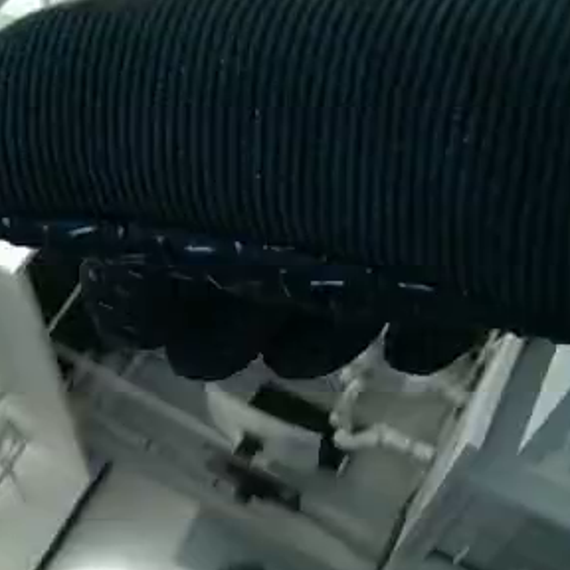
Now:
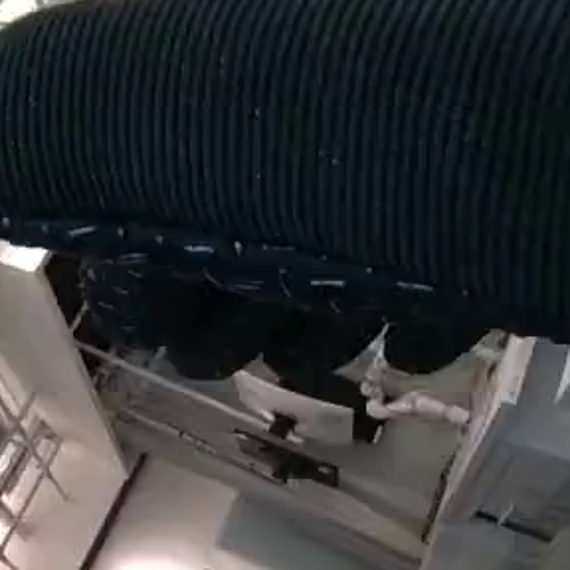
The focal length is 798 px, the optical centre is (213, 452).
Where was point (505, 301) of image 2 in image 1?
on the gripper
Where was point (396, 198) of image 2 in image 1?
on the gripper
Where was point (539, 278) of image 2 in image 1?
on the gripper
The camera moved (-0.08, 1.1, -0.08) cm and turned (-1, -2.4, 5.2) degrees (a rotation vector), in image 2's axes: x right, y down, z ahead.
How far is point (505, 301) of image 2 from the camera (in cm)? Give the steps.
In image 1: it moves with the camera, so can't triangulate
Depth by eye ~ 7.4 cm
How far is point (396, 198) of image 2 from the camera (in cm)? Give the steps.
In image 1: it moves with the camera, so can't triangulate
Depth by eye ~ 7.3 cm
